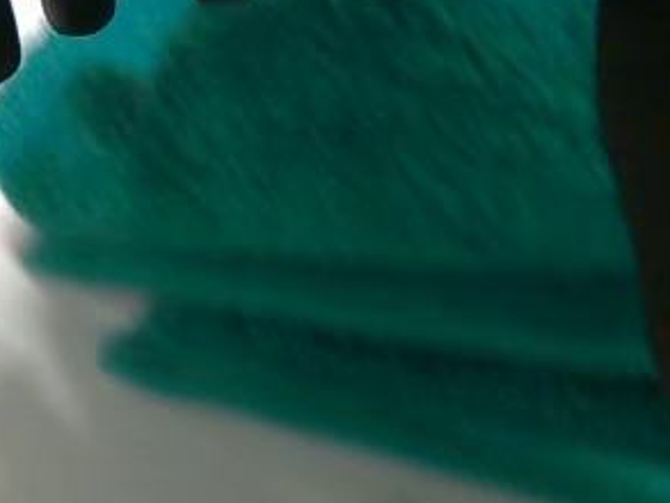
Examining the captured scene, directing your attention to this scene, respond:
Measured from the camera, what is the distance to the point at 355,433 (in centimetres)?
16.6

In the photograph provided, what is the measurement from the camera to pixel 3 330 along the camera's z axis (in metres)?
0.208

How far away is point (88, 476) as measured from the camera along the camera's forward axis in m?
0.164

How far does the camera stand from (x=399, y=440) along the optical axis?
6.41 inches

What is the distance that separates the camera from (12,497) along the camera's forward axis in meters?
0.163

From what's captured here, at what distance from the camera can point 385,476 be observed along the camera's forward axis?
15.8 cm

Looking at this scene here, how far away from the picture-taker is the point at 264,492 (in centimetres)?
15.5

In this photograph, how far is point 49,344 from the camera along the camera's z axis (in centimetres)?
19.9
